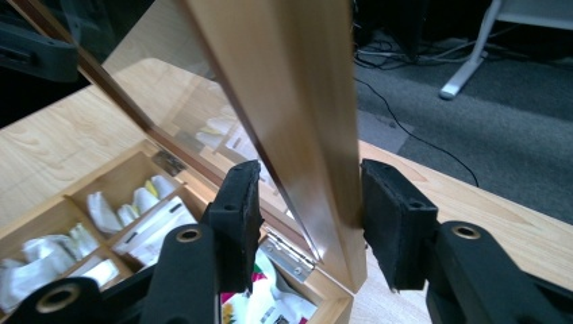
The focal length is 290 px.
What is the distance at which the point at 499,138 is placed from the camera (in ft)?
4.035

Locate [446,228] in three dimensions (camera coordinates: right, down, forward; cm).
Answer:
(3.7, 1.5, 6.7)

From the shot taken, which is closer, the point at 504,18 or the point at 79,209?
the point at 79,209

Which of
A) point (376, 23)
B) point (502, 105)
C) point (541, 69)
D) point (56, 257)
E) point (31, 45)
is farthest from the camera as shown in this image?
point (376, 23)

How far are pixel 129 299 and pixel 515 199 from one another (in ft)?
4.217

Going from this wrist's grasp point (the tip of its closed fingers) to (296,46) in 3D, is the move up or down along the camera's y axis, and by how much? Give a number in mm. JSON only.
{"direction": "up", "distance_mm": 24}

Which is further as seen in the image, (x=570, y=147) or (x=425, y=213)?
(x=570, y=147)

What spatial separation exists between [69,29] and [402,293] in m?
0.313

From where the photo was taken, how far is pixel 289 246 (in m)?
0.187

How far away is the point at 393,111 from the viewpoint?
55.66 inches

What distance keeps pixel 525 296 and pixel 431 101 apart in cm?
157.3

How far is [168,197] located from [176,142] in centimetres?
5.3

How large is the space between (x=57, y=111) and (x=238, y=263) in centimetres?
53.9

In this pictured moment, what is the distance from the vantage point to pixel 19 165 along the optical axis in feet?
1.255

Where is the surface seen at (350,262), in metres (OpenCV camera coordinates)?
(0.025, 0.039, 0.113)

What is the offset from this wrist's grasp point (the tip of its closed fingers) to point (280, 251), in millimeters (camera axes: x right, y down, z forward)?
(-12, 51, 75)

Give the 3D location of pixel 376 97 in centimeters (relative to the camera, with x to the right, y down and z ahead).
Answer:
(46.2, -32.8, 150.0)

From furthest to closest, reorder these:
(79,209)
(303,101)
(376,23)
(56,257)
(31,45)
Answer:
1. (376,23)
2. (79,209)
3. (56,257)
4. (31,45)
5. (303,101)

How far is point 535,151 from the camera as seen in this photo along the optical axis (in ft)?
3.803

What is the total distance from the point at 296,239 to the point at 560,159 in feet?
4.601

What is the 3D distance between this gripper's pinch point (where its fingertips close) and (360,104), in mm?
1438

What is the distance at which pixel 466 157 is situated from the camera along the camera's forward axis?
117.5cm

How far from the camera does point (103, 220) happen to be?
23.1 cm

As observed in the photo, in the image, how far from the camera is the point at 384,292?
23.3 cm

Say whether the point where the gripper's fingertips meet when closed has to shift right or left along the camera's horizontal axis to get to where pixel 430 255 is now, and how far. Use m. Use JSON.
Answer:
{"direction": "right", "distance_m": 0.026}

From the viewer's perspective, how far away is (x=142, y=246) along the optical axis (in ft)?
0.693

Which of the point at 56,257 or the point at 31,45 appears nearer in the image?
the point at 31,45
